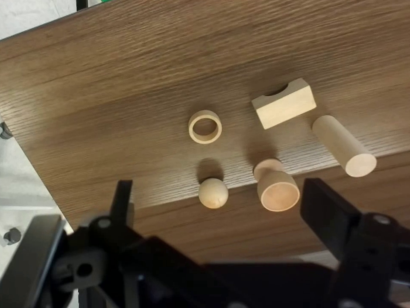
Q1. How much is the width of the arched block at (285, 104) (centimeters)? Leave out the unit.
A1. 3.3

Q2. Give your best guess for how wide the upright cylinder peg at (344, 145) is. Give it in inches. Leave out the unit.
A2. 1.2

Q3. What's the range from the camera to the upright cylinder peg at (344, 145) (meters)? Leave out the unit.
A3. 0.334

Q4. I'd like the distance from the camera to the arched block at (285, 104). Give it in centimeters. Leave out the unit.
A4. 35.3

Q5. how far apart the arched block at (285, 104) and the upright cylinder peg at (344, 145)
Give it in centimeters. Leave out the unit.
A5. 7.6

